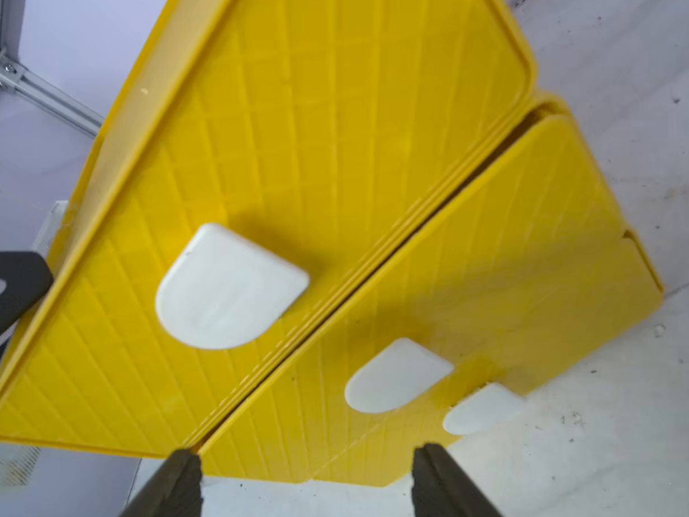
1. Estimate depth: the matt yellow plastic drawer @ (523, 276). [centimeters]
13.3
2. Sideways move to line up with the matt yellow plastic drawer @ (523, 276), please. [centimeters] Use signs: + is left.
-7.7
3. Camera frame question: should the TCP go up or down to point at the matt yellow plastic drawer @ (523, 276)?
up
